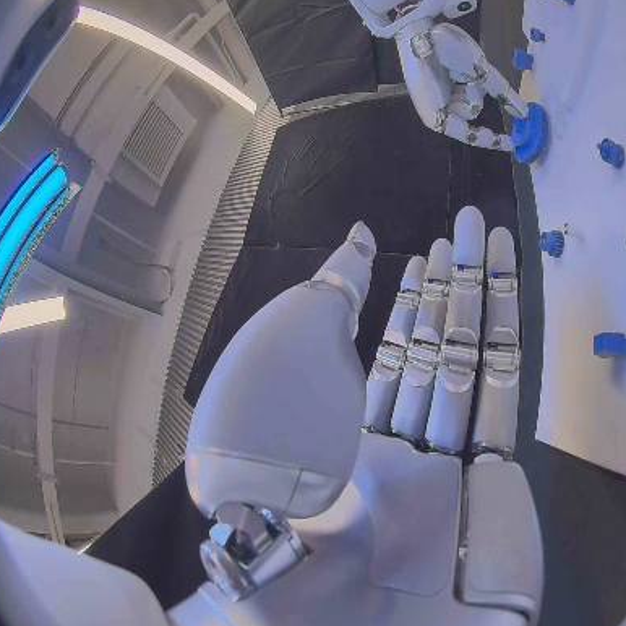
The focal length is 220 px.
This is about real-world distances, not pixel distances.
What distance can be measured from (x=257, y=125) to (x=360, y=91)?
3.059 ft

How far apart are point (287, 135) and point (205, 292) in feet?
3.067

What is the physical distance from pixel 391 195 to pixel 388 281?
29.0 cm

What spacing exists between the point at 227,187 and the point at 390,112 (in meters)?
1.174

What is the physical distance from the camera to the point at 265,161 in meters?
1.301

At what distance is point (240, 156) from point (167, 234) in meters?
0.836

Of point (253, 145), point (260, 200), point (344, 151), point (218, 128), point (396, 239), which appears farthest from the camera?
point (218, 128)

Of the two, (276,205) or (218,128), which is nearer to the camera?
(276,205)

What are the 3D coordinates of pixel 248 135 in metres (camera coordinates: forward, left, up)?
(1.546, 0.560, 1.151)

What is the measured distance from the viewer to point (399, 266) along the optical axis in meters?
0.686

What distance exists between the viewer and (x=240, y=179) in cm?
140.2

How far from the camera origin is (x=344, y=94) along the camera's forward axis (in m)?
1.042

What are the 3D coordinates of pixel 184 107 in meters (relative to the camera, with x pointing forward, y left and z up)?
(1.626, 1.341, 1.587)

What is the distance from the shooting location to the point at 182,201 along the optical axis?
170.5cm

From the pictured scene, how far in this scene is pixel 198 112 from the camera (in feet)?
5.983

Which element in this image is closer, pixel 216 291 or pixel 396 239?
pixel 396 239

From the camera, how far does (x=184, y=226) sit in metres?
1.617

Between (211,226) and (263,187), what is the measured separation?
50.2cm

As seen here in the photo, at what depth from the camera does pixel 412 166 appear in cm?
73.2

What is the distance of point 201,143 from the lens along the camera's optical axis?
6.096 ft

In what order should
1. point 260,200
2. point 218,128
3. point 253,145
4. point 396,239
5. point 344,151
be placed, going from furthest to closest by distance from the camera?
point 218,128
point 253,145
point 260,200
point 344,151
point 396,239

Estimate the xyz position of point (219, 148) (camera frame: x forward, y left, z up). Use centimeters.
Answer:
(172.2, 89.4, 119.0)

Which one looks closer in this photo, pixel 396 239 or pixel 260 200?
pixel 396 239
